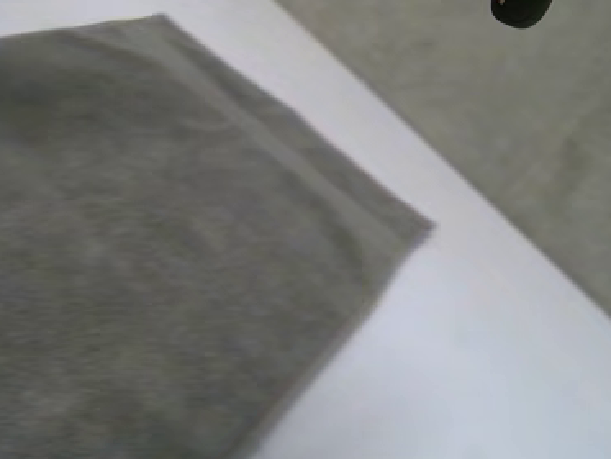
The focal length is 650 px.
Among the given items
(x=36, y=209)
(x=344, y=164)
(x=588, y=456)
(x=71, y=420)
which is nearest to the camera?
(x=71, y=420)

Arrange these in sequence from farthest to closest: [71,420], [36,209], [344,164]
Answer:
[344,164]
[36,209]
[71,420]

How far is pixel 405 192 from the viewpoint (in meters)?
0.724

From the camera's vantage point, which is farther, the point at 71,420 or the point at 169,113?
the point at 169,113

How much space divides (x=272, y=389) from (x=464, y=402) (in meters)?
0.169

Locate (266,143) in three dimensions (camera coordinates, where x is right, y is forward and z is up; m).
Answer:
(-0.040, 0.647, 0.087)

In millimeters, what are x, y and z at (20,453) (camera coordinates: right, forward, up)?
(-140, 315, -110)

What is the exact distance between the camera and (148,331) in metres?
0.407

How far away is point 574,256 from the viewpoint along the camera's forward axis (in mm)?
769

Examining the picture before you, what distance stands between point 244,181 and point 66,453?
11.92 inches

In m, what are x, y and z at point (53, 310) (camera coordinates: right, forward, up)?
(-0.151, 0.382, -0.049)

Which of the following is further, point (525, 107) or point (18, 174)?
point (525, 107)

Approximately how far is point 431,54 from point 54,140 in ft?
1.744

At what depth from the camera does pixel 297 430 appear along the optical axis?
41.4cm

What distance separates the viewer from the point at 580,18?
71.8 centimetres

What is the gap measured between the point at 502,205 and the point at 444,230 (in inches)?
5.84

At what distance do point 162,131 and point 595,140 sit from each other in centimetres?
47.5

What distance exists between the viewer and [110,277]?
0.421 meters

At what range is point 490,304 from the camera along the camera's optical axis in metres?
0.638

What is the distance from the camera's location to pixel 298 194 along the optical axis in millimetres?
607

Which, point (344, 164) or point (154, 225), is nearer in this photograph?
point (154, 225)

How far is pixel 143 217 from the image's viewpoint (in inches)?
18.80

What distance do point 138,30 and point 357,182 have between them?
0.298 metres
